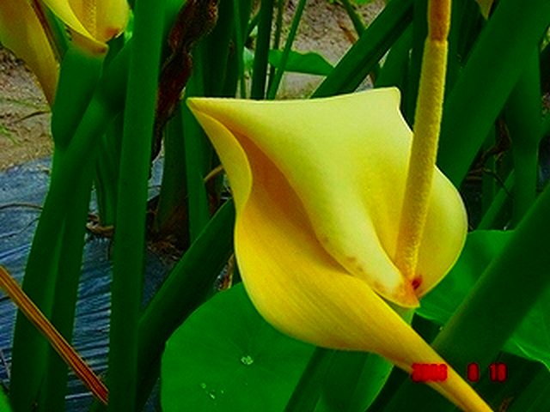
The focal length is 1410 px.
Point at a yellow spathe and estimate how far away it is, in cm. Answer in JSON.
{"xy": [338, 181], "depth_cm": 63.6}
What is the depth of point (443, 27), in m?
0.606
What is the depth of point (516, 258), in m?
0.595
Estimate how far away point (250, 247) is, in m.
0.605
